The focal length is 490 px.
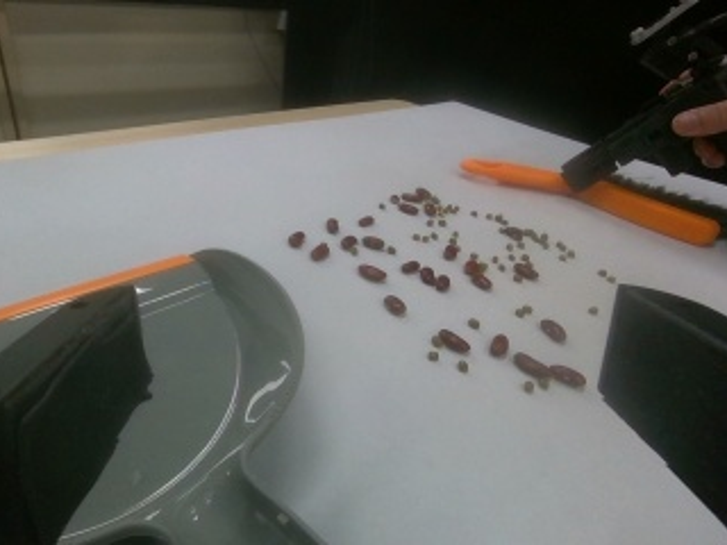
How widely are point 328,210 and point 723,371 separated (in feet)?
0.989

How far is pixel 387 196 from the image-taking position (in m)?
0.397

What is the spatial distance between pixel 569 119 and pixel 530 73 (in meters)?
0.147

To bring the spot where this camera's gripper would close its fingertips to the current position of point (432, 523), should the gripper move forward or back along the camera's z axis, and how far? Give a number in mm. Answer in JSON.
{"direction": "forward", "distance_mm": 52}

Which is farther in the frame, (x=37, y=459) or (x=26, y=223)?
(x=26, y=223)

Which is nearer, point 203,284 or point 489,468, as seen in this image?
point 489,468

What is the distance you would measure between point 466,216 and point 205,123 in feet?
1.063

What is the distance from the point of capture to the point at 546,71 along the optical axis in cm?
95.6

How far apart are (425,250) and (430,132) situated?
0.293 metres

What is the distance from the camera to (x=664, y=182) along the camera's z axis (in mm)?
539

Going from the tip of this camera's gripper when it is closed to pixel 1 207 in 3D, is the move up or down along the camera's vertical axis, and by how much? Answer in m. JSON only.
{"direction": "up", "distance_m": 0.048}

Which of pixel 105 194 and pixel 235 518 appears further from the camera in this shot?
pixel 105 194

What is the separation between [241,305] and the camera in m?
0.235

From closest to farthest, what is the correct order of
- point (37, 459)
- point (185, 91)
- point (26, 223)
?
1. point (37, 459)
2. point (26, 223)
3. point (185, 91)

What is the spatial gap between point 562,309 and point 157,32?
1.522 metres

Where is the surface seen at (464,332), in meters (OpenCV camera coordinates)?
(0.051, 0.031, 0.259)

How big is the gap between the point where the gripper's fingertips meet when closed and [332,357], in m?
0.117

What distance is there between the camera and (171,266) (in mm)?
254

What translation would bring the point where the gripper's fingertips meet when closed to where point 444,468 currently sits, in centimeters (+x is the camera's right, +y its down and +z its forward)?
(2.9, 6.5, 7.1)

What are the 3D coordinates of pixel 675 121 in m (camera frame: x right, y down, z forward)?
(0.230, -0.112, 0.383)

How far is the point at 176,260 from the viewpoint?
262 millimetres

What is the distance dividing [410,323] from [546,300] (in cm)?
9.3

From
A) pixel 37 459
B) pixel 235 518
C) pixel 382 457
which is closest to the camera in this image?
pixel 37 459

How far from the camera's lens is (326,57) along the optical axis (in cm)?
153.9

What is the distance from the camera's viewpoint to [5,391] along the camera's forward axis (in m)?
0.055

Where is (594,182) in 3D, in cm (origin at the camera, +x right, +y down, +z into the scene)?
(19.6, -7.7, 43.8)

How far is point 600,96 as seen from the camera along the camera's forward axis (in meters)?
0.857
